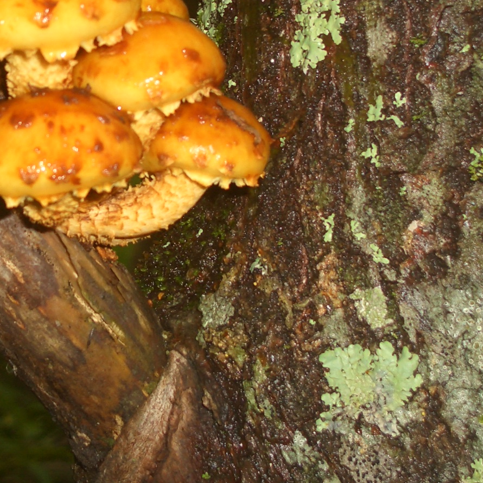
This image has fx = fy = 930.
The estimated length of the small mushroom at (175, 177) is 0.073 metres.
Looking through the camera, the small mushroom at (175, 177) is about 0.326 metres away.
